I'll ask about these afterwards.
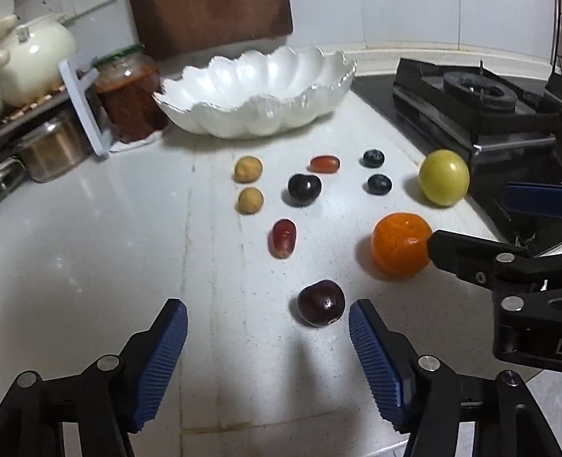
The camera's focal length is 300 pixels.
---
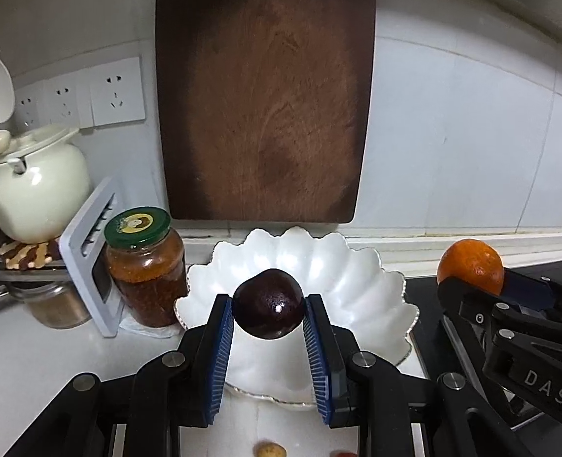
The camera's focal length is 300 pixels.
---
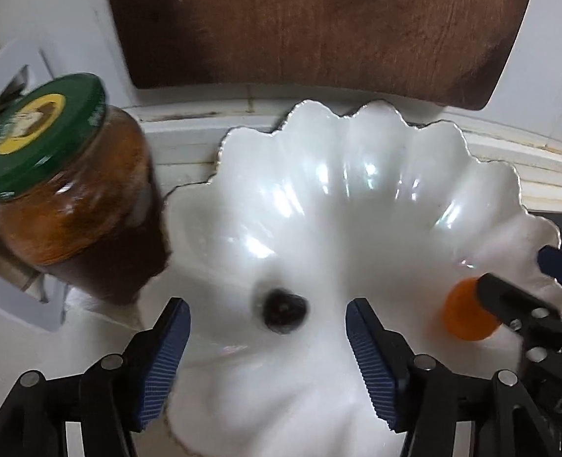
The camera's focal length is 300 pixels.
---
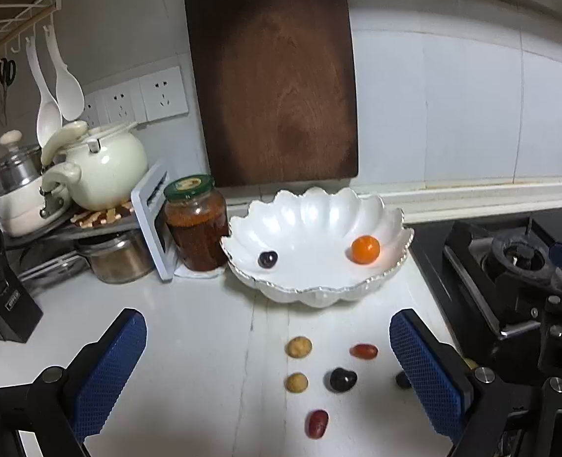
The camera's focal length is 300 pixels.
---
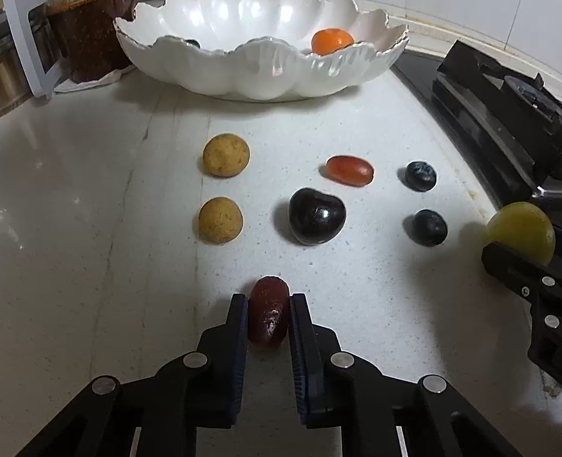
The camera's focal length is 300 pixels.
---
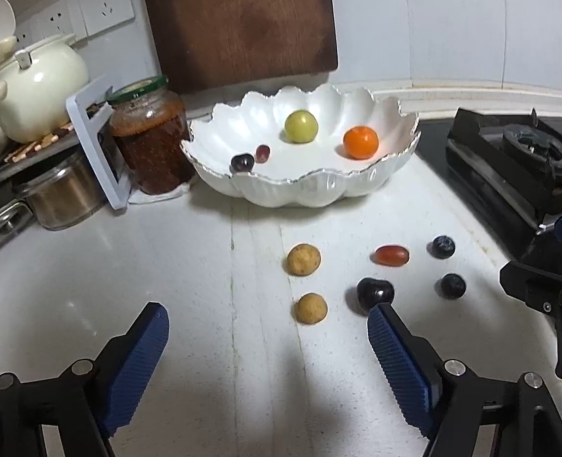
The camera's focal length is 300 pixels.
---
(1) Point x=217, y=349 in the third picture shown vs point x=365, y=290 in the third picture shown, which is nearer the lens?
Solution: Point x=217, y=349 in the third picture shown.
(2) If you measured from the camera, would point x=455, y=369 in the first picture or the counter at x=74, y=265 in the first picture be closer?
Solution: Point x=455, y=369 in the first picture.
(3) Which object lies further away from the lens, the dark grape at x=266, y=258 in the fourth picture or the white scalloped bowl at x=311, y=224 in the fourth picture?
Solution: The white scalloped bowl.
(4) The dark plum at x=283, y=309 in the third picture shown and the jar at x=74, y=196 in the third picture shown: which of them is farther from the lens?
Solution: The dark plum.
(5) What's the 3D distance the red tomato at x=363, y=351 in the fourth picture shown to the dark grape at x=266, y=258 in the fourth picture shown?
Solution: 8 inches.
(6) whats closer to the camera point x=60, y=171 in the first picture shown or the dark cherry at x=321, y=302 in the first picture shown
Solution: The dark cherry at x=321, y=302 in the first picture shown.
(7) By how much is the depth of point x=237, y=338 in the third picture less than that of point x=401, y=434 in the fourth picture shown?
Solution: 2 inches.
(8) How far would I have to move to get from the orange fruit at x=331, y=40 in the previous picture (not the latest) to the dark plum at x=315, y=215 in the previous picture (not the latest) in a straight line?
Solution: 8 inches.
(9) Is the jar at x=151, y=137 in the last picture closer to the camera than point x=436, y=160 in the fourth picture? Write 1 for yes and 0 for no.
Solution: 1
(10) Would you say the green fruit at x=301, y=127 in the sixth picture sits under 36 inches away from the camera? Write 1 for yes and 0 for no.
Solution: 1
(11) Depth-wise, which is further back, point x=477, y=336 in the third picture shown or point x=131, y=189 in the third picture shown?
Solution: Point x=477, y=336 in the third picture shown.
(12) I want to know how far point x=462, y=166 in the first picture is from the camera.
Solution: 9 inches.
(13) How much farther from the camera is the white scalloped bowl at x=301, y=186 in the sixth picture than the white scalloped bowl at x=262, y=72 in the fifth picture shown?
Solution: 3 inches.
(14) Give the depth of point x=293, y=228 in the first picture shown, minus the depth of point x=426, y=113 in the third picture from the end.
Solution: -11 inches.
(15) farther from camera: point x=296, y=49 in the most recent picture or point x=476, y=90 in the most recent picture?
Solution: Point x=476, y=90 in the most recent picture.
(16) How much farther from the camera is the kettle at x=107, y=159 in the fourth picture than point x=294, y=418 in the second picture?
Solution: 5 inches.
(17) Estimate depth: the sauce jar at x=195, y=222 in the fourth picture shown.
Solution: 17 inches.
